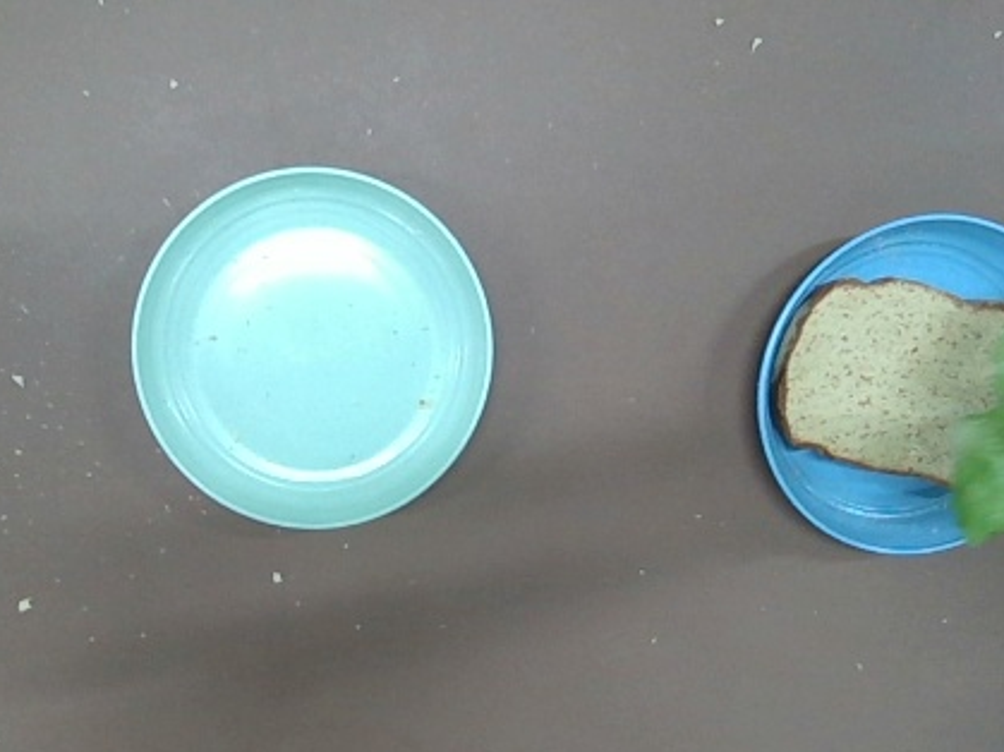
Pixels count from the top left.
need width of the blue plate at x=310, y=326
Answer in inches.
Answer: Best guess: 7.8 in.
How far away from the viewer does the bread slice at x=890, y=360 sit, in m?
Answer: I'd estimate 0.533 m.
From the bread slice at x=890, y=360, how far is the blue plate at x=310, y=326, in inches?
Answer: Just about 13.2 in.
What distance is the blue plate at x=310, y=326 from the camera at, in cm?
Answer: 52.6 cm from the camera.
